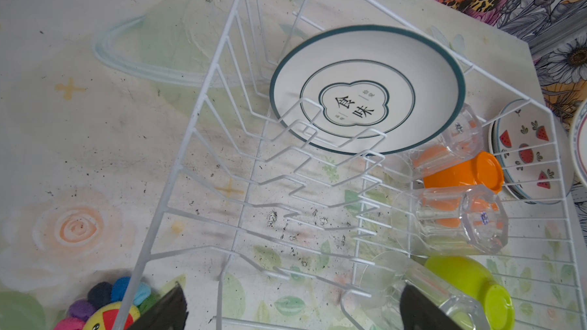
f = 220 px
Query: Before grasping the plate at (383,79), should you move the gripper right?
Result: Yep
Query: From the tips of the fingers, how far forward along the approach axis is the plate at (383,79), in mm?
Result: About 149 mm along the axis.
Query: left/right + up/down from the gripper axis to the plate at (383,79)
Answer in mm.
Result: Go 83 mm to the right and 72 mm up.
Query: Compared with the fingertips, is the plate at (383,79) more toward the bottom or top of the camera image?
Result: The plate at (383,79) is nearer the top of the camera image than the fingertips.
